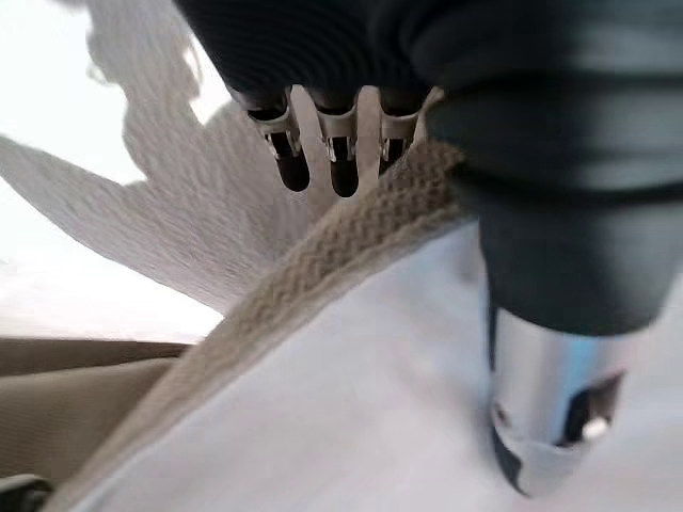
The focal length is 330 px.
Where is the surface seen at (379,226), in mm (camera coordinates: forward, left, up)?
(103, -9, 15)

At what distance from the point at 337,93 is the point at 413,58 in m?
0.07

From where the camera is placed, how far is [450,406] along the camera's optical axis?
0.423 ft

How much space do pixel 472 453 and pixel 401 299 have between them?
7.1 centimetres

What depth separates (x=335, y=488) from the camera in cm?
13.1

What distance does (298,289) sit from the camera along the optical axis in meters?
0.11

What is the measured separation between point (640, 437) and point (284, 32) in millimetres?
185

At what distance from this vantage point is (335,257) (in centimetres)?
10.7

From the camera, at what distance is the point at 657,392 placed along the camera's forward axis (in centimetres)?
13.2

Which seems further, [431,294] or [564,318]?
[431,294]

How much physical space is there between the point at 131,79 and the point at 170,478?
0.20m

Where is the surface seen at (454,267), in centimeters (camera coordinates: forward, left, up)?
(10.0, -3.2, 0.2)

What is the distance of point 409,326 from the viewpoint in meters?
0.12

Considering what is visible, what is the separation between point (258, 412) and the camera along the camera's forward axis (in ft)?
0.40

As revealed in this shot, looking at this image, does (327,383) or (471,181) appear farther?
(327,383)

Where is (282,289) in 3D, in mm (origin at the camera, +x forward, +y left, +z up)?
(116, 23, -5)

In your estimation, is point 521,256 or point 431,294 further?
point 431,294

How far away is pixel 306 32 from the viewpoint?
69 mm

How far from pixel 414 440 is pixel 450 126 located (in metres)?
0.12

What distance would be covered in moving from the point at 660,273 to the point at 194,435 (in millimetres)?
136

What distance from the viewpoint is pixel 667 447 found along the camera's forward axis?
131 mm
